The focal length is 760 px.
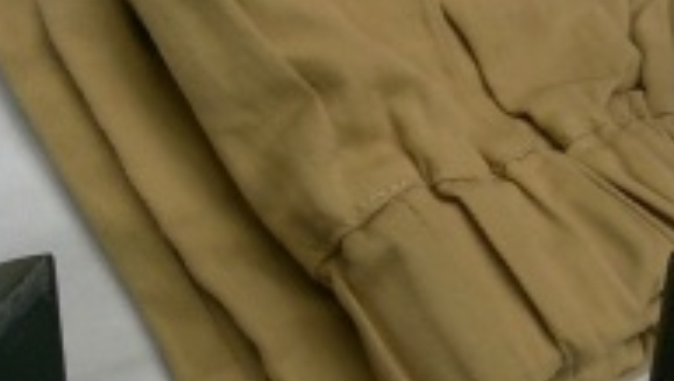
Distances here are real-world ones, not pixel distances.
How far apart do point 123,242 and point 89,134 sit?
22 mm

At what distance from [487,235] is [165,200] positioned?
0.191 feet

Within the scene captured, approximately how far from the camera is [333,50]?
5.41 inches

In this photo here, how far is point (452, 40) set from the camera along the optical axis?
0.587ft

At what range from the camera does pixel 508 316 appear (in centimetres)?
12.8

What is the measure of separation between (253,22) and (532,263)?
2.59 inches

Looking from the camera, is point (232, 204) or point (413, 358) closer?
point (413, 358)

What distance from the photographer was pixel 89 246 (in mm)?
138

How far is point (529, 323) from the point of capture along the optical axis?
12.9cm

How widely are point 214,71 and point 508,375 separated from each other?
72mm

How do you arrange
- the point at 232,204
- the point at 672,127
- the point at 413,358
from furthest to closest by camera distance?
1. the point at 672,127
2. the point at 232,204
3. the point at 413,358

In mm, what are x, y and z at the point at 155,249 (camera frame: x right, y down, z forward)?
(-34, 11, 138)

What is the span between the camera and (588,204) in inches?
5.93

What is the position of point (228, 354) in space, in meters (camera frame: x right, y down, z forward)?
(-0.020, 0.030, 0.135)

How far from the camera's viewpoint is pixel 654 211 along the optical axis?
6.26 inches

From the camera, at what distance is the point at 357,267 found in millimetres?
129

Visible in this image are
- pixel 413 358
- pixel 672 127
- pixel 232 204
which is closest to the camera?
pixel 413 358

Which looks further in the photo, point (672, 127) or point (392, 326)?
point (672, 127)

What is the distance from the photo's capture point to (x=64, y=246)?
136 mm

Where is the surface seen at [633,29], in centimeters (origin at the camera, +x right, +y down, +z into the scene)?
(7.8, -4.2, 20.7)

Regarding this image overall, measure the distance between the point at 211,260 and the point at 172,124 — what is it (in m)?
0.03

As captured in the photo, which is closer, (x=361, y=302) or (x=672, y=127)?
(x=361, y=302)

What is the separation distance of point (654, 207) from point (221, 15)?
9.5cm
